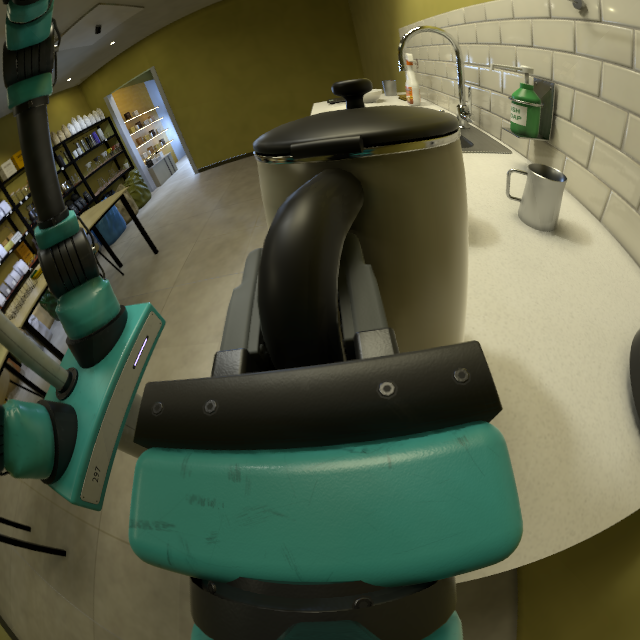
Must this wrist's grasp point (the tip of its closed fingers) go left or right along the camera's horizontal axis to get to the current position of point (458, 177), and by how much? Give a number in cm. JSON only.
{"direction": "right", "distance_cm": 7.4}

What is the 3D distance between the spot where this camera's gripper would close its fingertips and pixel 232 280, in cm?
192.6

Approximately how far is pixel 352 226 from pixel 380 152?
0.115 feet

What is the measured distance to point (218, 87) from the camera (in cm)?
305.1

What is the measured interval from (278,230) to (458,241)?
10.9 cm

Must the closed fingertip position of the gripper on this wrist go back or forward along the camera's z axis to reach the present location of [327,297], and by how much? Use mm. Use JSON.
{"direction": "back", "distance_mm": 51}

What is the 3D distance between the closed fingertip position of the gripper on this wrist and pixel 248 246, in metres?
2.194

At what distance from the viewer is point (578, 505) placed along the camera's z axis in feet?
0.471

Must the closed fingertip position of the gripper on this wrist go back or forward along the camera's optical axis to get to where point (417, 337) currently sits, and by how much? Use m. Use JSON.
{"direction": "forward", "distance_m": 0.035}

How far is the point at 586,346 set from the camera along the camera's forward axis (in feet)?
0.762

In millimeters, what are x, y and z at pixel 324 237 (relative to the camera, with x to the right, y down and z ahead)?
(1, -23, 77)

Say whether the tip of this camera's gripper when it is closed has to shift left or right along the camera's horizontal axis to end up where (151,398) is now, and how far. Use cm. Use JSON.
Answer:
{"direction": "left", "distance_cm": 4.4}

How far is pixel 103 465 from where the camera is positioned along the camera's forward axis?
0.401 metres

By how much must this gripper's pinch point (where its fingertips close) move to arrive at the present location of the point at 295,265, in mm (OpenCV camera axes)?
(-1, 7, -56)

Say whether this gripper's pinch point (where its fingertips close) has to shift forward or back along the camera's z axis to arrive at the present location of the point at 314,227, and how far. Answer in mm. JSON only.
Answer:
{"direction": "back", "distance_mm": 53}

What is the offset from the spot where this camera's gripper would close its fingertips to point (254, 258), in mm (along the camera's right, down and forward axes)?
(-21, -3, -18)

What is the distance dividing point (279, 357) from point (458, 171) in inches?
4.82

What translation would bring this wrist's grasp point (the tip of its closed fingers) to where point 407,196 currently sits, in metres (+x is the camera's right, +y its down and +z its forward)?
(0.042, -0.032, -0.017)

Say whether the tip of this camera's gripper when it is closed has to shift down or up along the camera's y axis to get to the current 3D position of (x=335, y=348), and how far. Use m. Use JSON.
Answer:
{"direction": "down", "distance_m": 0.030}

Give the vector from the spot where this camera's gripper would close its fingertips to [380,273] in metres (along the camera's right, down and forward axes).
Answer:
(0.034, -0.001, 0.006)
